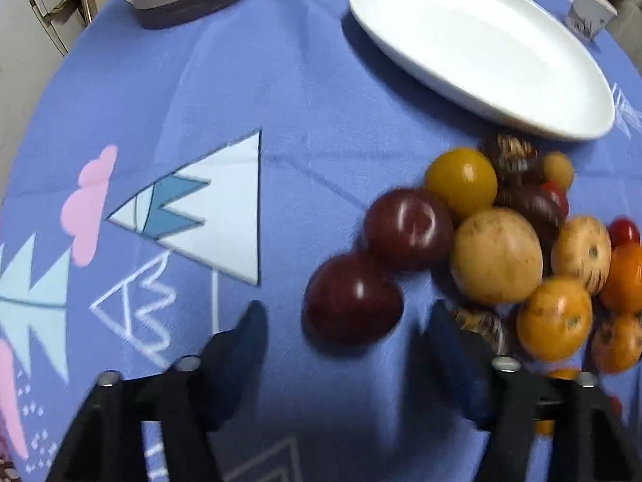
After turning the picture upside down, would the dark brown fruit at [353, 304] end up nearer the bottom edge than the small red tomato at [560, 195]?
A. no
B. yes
A
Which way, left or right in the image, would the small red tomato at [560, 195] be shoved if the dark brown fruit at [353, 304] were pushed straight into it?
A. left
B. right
B
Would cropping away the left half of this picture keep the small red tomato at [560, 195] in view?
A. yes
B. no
A
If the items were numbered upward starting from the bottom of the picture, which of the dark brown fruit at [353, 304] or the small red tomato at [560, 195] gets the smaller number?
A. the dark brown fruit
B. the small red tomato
A
